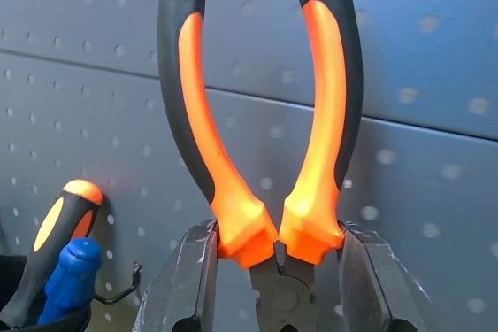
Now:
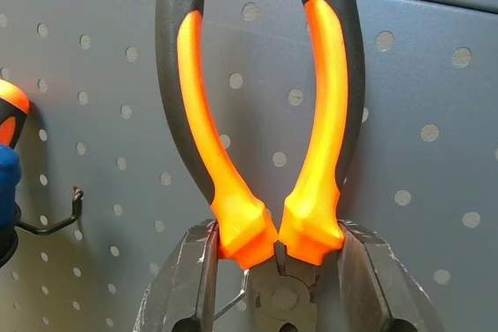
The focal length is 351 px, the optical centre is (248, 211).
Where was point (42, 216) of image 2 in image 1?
[107, 284]
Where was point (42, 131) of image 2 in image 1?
[109, 216]
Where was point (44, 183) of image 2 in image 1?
[110, 257]
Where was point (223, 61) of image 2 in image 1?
[255, 165]
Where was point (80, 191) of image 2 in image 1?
[138, 265]
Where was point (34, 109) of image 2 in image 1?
[105, 199]
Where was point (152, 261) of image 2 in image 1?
hidden
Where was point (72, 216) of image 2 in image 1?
[132, 286]
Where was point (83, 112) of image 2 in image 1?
[144, 203]
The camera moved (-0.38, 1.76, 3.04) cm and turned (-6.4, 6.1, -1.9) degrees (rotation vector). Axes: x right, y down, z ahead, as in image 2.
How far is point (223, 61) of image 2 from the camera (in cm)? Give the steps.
In image 1: (255, 165)
Lens distortion: small
With the camera's turn undone = (255, 165) rotated by (6.4, -6.1, 1.9) degrees = (219, 124)
Parallax in y = 124 - 61 = 63 px
Pixels from centre = 124 - 211 = -87 px
Depth = (focal length * move down - pixels from centre * move ahead) / parallax = (351 * 1.76 - (-87) * 3.04) / 63 = (617.76 - (-264.48)) / 63 = 882.24 / 63 = 14.0 cm
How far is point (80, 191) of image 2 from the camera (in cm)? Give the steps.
In image 1: (138, 265)
Lens distortion: small
With the camera's turn undone = (138, 265) rotated by (6.4, -6.1, 1.9) degrees = (96, 222)
Parallax in y = 222 - 191 = 31 px
Pixels from centre = 222 - 211 = 11 px
Depth = (focal length * move down - pixels from centre * move ahead) / parallax = (351 * 1.76 - 11 * 3.04) / 31 = (617.76 - 33.44) / 31 = 584.32 / 31 = 18.8 cm
